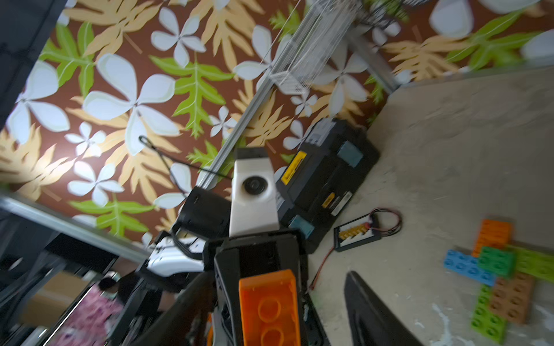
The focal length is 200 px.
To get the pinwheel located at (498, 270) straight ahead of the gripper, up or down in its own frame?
down

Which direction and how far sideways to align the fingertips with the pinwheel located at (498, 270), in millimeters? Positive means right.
311

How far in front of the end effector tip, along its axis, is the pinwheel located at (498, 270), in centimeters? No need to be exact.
13

